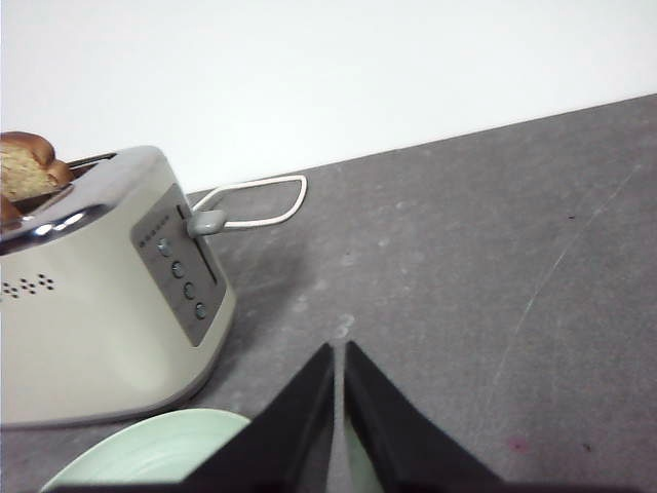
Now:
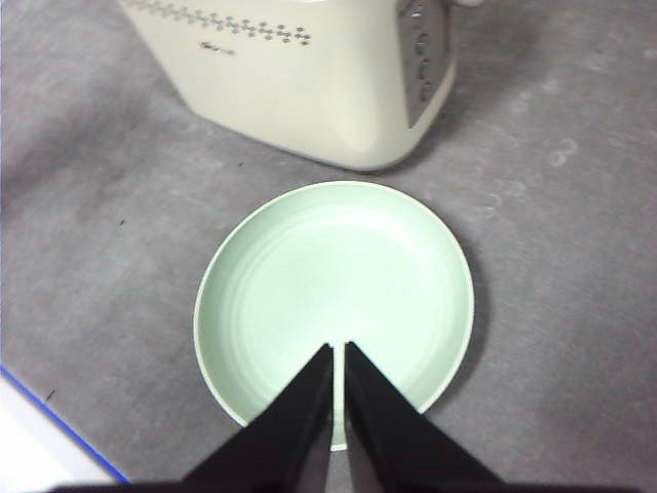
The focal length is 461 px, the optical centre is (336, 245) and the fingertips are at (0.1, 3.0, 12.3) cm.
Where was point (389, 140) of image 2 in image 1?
[177, 364]
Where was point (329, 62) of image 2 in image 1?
[82, 303]
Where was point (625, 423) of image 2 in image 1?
out of view
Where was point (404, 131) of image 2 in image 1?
[191, 351]
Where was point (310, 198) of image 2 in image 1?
[103, 458]
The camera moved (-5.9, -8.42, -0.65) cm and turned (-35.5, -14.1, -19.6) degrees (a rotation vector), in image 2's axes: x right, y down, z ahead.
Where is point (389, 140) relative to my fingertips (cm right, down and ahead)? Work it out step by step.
In image 1: (177, 364)
Lens distortion: small
With the camera's turn undone = (177, 364) rotated by (35.5, 14.1, 19.6) degrees = (312, 30)
Shift in y = 30 - 140 = -110 px
Pixels from centre = 30 - 245 = -215 px
Depth = (focal length * move down - pixels from centre * move ahead) / shift = (461 * (-8.42) - (-215) * (-0.65)) / (-110) = (-3881.62 - 139.75) / (-110) = -4021.37 / (-110) = 36.6 cm
Right of the camera = (x - centre x) * depth / focal length = (389 - 336) * 36.6 / 461 = 4.2 cm
Down from the camera = (y - centre y) * depth / focal length = (140 - 245) * 36.6 / 461 = -8.3 cm
Offset = (right, down, depth) - fingertips = (4.2, -8.3, 36.6) - (0.1, 3.0, 12.3) = (4.1, -11.3, 24.3) cm
Would the fingertips close on that exact spot? no
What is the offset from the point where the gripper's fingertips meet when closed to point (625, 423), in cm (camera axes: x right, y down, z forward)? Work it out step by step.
In image 1: out of view, so can't triangulate
Depth: about 27.7 cm
Right of the camera = (x - centre x) * depth / focal length = (625 - 336) * 27.7 / 461 = 17.4 cm
Down from the camera = (y - centre y) * depth / focal length = (423 - 245) * 27.7 / 461 = 10.7 cm
Offset = (right, down, depth) - fingertips = (17.4, 10.7, 27.7) - (0.1, 3.0, 12.3) = (17.3, 7.7, 15.4) cm
Would the fingertips close on that exact spot? no
